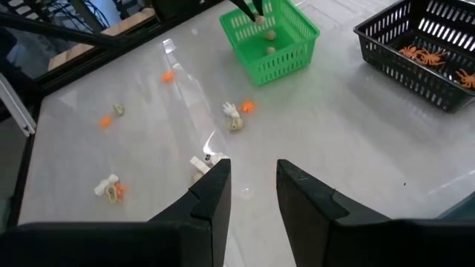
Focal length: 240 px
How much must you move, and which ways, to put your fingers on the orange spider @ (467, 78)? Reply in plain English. Expressed in the hand's own frame, the displacement to the orange spider @ (467, 78) is 10.0 inches right, 0.7 inches up and 7.2 inches forward.
